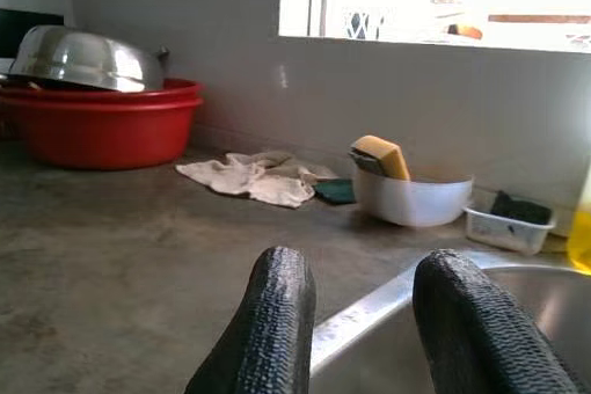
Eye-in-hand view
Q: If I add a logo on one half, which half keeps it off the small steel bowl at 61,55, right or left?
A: right
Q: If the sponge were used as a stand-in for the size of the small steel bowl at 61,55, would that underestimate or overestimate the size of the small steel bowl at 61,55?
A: underestimate
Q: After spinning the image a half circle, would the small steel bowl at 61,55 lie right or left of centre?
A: right
